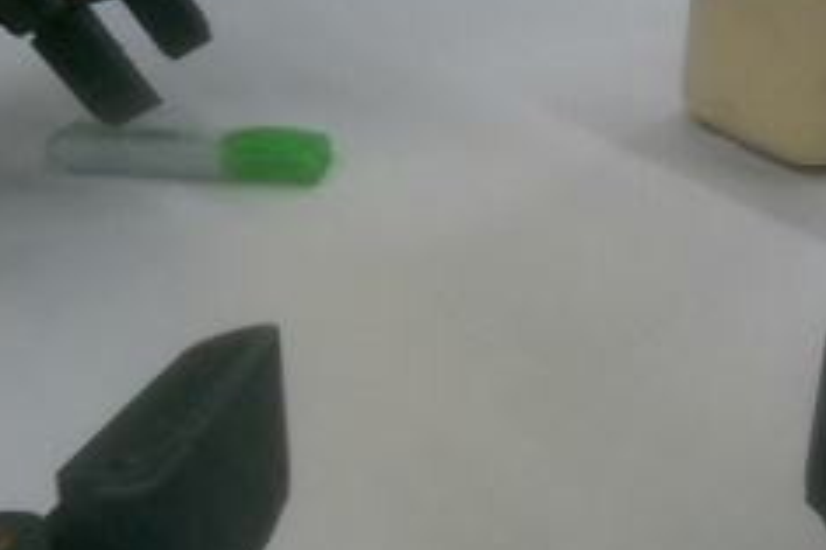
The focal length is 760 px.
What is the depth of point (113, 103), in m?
0.274
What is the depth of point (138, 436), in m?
0.073
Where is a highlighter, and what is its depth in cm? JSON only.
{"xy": [194, 155], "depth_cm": 31.1}
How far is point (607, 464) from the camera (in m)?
0.201
